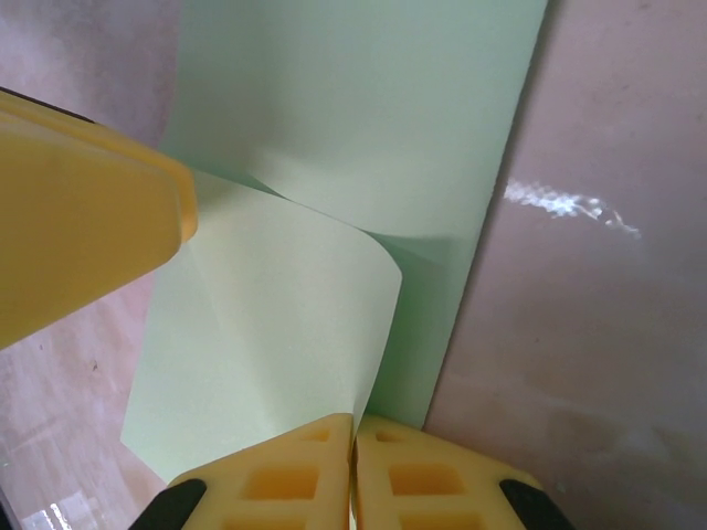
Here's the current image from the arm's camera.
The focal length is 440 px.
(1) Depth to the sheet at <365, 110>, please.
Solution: 81 millimeters from the camera.
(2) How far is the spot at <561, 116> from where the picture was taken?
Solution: Estimated at 62 millimeters.
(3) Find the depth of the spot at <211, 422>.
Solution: About 129 millimeters.
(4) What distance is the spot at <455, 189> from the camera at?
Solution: Around 73 millimeters.
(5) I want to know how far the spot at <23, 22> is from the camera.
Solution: Somewhere near 178 millimeters.
